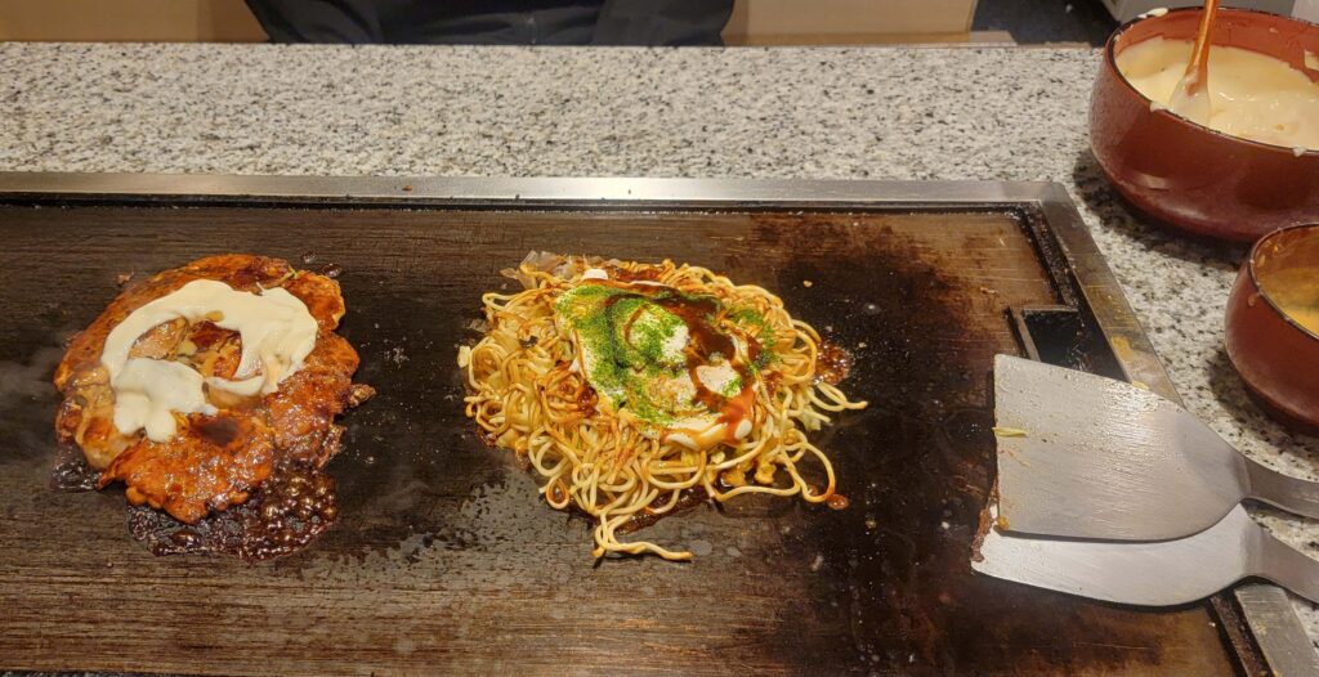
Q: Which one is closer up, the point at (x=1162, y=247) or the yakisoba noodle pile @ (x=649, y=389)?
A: The yakisoba noodle pile @ (x=649, y=389).
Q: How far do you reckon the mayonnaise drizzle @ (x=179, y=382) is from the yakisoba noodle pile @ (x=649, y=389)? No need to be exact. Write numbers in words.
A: Eleven inches.
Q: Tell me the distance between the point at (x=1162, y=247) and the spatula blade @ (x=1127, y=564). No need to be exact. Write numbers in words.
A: Twelve inches.
